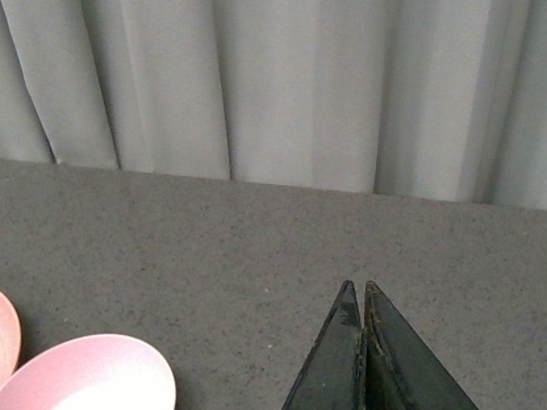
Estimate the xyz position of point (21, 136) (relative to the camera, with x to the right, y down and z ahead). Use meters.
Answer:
(-0.310, -0.086, 0.657)

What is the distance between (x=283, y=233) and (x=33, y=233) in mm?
267

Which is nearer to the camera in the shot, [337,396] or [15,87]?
[337,396]

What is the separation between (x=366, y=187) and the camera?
2.059 ft

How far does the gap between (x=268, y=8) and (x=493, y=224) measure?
1.091 feet

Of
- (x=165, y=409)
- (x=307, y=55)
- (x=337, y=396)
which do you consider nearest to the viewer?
(x=337, y=396)

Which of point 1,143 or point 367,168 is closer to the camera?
point 367,168

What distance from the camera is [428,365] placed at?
7.7cm

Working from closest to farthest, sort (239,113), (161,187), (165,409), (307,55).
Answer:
(165,409)
(307,55)
(239,113)
(161,187)

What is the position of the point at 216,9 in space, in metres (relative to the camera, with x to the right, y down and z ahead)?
(-0.059, -0.201, 0.532)

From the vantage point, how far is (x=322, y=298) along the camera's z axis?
481mm

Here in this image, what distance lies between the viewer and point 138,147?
64.7cm

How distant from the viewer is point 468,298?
474 millimetres

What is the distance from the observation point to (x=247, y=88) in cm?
57.4

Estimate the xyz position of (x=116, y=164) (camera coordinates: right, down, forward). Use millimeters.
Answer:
(-197, -51, 670)

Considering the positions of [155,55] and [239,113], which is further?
[239,113]

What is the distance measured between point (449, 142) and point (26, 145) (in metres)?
0.513

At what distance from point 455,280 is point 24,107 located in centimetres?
52.2

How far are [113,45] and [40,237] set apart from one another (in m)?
0.220

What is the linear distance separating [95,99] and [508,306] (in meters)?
0.489

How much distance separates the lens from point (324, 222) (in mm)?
573

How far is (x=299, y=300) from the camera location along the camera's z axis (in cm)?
48.2

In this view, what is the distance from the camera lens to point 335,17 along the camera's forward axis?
1.647ft
